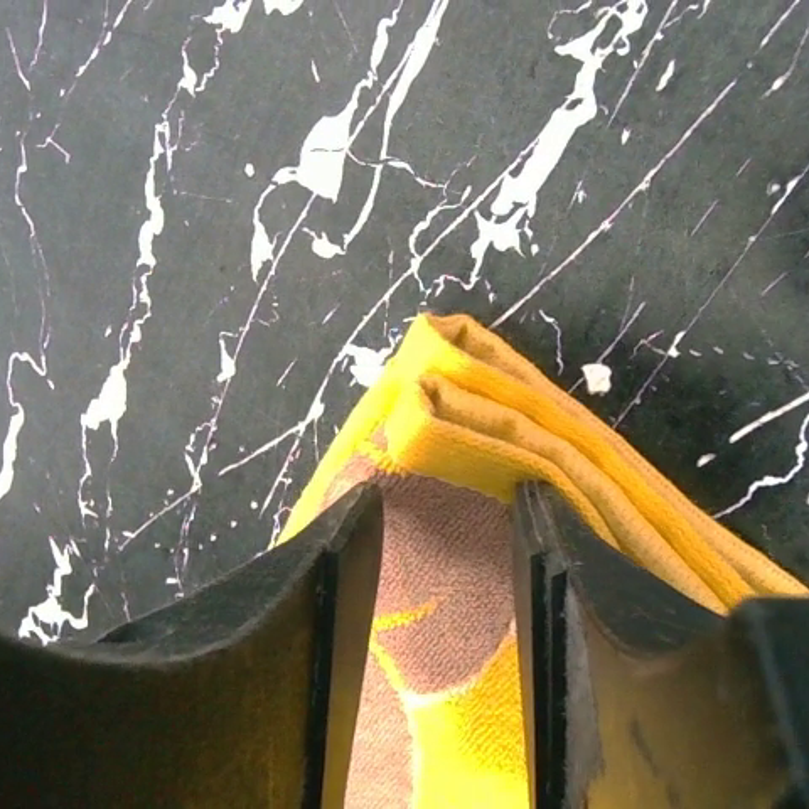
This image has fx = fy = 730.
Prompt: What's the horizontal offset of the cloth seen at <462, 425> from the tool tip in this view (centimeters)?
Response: 0.4 centimetres right

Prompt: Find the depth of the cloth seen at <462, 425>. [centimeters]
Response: approx. 13.4 centimetres

